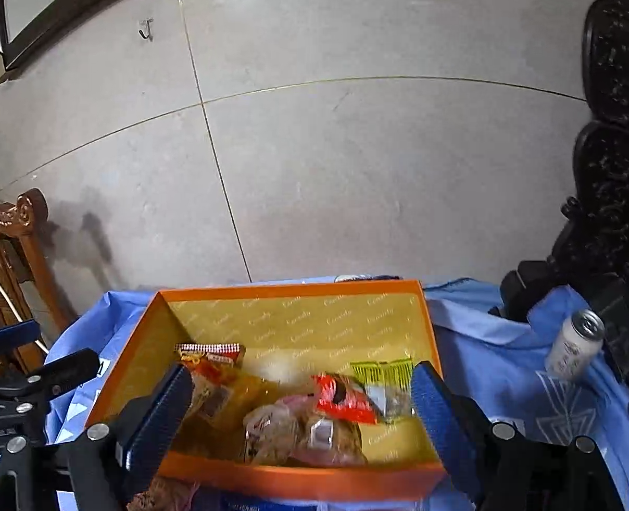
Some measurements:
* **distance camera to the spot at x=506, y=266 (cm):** 43
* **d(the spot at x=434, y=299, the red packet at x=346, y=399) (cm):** 22
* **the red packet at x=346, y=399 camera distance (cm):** 31
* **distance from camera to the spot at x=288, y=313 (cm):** 40
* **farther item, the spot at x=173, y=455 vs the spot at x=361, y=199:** spot at x=361, y=199
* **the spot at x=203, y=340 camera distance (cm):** 44
